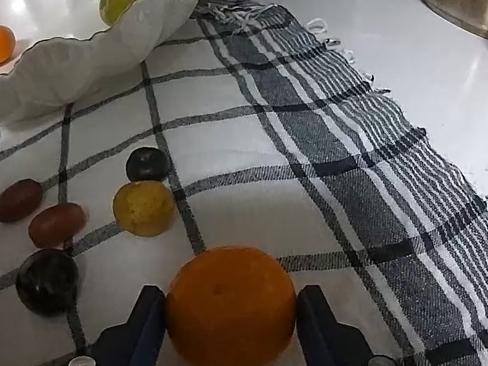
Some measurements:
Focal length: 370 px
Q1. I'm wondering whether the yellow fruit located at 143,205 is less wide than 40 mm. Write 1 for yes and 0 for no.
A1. 1

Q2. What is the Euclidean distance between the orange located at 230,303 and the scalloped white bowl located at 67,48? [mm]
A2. 150 mm

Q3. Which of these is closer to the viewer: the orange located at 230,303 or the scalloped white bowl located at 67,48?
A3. the orange

